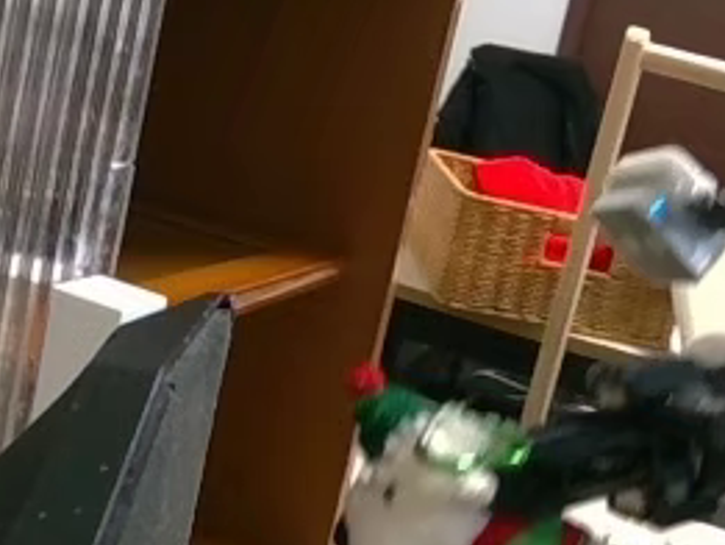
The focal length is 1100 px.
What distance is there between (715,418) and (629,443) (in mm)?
32

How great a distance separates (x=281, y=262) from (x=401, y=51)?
10.3cm

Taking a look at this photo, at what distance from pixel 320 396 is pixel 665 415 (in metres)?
0.18

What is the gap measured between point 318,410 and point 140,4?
0.897 feet

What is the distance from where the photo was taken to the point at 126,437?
8.3cm

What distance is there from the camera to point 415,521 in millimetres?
368

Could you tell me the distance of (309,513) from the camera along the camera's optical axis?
0.53 meters

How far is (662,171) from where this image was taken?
38.9cm

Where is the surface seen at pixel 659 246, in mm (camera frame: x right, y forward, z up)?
(109, 393, 10)

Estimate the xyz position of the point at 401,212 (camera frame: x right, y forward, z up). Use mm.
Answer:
(17, 478, 26)

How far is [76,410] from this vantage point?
86 mm

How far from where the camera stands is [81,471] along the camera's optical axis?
0.08 m

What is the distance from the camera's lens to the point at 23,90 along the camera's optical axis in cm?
24.3

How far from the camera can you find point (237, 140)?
1.627 ft

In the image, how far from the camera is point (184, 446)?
97 mm

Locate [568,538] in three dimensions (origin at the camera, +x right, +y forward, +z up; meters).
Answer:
(0.070, 0.368, -0.091)
